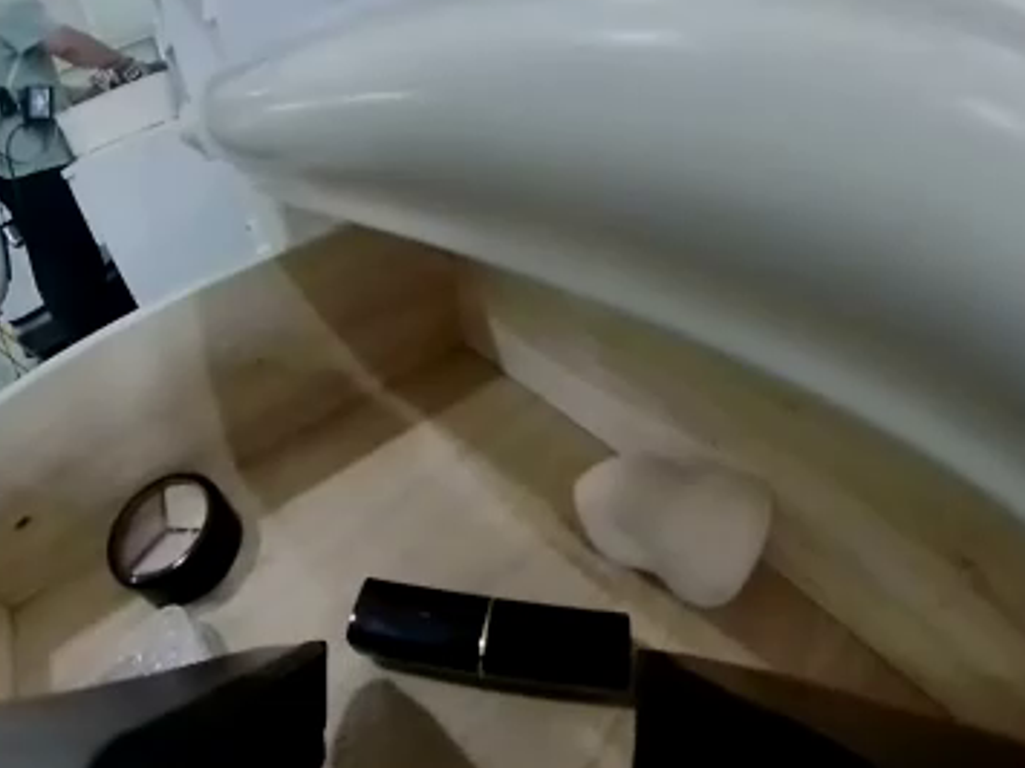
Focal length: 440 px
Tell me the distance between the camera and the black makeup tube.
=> 0.110 m
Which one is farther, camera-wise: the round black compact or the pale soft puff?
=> the round black compact
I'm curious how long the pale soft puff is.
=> 0.056 m
